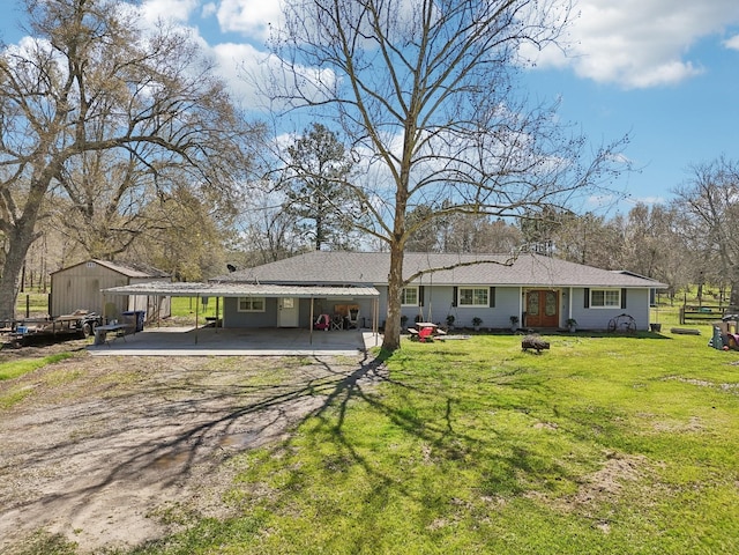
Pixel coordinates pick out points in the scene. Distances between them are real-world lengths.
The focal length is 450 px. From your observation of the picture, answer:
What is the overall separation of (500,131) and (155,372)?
10.1 metres

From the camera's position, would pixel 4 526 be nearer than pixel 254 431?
Yes

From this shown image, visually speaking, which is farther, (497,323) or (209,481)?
(497,323)

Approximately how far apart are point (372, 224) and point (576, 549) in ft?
33.7

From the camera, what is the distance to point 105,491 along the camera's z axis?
14.9 feet

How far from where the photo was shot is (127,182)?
2125 centimetres

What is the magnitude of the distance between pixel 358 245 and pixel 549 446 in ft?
84.1

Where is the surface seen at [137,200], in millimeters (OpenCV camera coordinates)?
(-12681, -4206, 24609)

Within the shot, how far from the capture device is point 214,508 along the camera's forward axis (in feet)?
13.9

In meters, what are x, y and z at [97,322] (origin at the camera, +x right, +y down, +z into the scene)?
(-10.30, 1.68, 17.02)

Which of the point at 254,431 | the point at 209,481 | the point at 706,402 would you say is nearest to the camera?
the point at 209,481

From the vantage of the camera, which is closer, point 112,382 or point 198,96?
point 112,382

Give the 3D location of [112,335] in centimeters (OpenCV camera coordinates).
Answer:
(-931, 211, 1628)

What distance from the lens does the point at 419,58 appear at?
1212 centimetres

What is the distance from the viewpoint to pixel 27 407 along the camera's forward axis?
24.7 feet

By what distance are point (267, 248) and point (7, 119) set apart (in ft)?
72.6

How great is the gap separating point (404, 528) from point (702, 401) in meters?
7.04

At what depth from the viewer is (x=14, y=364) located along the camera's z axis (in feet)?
33.8

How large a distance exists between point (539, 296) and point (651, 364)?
7914mm

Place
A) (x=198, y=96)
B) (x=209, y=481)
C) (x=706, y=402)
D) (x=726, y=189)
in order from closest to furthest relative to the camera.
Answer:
1. (x=209, y=481)
2. (x=706, y=402)
3. (x=198, y=96)
4. (x=726, y=189)

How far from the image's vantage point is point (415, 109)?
41.0 ft

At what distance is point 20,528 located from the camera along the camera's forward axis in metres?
3.84

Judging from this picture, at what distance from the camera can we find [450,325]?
61.3 feet
